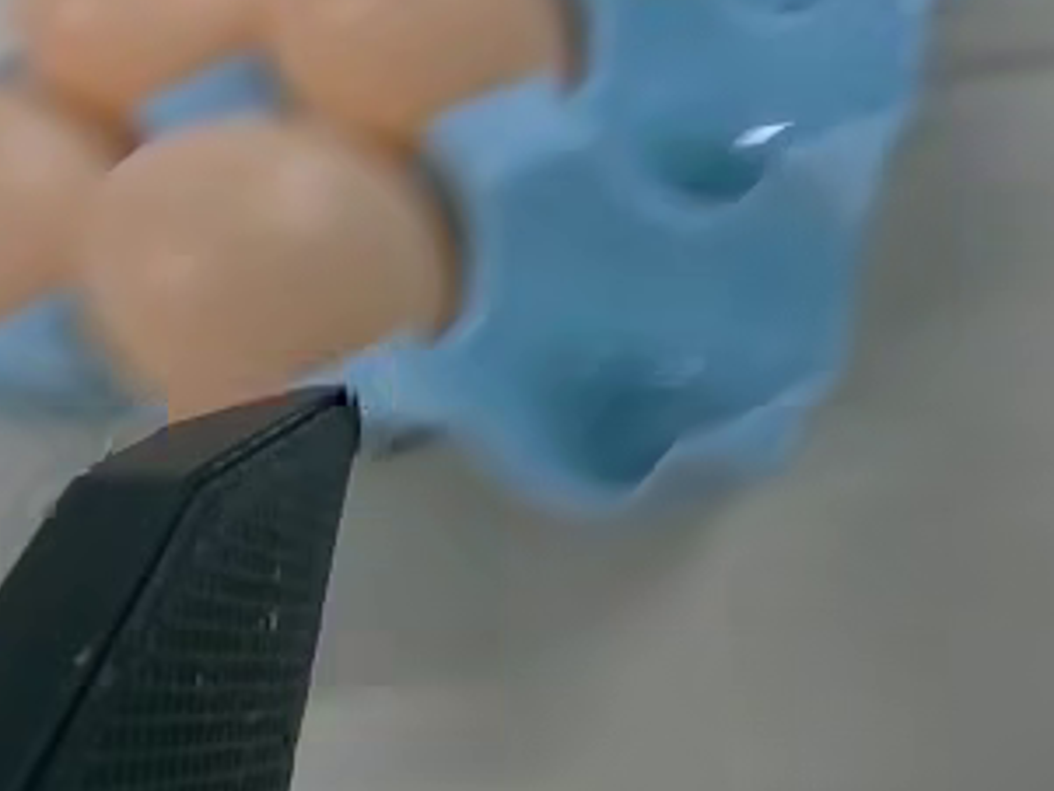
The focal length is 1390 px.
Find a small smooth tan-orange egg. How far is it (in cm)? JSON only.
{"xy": [257, 246], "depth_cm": 15.9}
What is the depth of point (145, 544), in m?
0.070
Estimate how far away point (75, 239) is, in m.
0.182
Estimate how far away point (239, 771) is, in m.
0.079
